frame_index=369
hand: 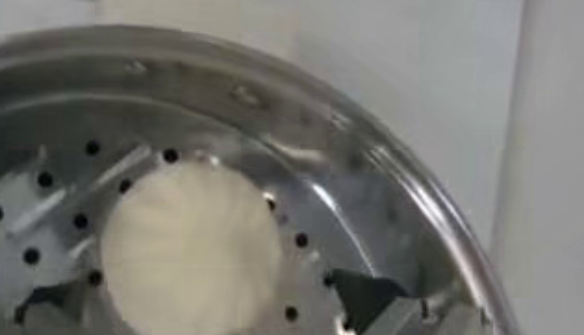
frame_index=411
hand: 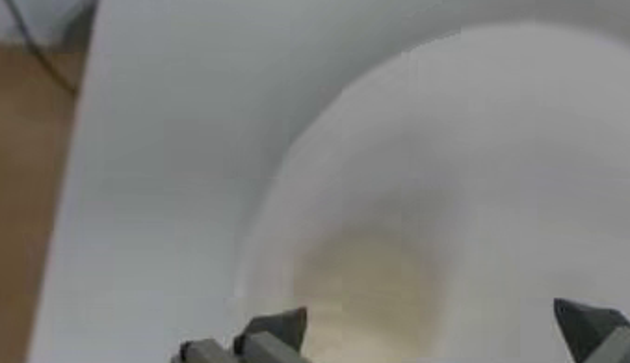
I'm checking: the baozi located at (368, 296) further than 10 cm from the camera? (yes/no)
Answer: yes
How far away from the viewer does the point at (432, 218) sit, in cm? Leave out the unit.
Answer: 33.1
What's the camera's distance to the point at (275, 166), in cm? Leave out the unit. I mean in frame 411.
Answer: 33.5
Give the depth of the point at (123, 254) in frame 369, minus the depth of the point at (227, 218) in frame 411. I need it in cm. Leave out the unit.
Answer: -9.9
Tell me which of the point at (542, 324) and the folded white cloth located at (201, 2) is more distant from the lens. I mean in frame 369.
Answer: point at (542, 324)
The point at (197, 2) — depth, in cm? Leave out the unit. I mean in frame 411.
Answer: 33.0
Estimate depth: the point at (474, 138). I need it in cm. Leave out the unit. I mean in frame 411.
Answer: 32.7
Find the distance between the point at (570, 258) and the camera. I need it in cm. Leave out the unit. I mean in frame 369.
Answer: 48.3
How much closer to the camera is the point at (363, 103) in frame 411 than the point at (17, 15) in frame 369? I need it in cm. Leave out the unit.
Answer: 7.8
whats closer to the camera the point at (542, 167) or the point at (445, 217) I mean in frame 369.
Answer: point at (445, 217)
